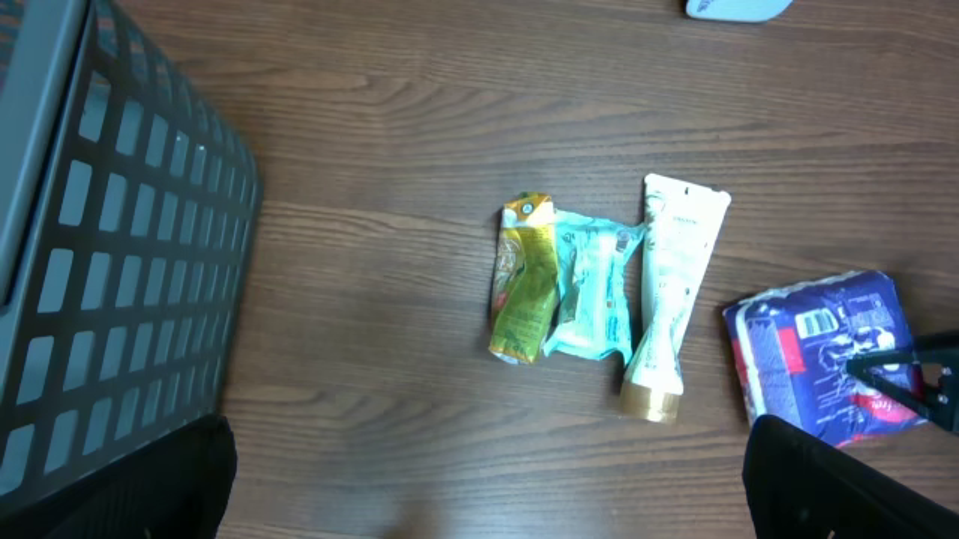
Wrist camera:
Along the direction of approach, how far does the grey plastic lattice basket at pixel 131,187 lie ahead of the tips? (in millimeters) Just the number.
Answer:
152
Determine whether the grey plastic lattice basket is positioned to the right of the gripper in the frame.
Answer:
No.
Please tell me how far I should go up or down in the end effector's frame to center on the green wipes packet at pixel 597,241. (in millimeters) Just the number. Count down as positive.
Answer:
83
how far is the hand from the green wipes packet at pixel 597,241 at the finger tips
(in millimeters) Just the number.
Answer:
328
